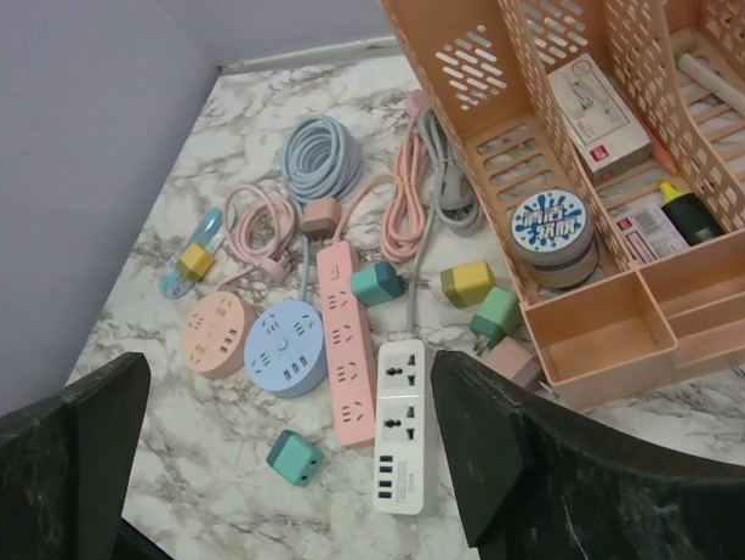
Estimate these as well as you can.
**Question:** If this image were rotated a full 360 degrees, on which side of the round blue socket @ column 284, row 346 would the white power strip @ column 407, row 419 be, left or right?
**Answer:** Right

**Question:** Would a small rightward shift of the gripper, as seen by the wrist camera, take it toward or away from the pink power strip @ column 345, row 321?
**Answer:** Toward

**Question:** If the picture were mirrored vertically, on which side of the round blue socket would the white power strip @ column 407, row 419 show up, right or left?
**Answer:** Right

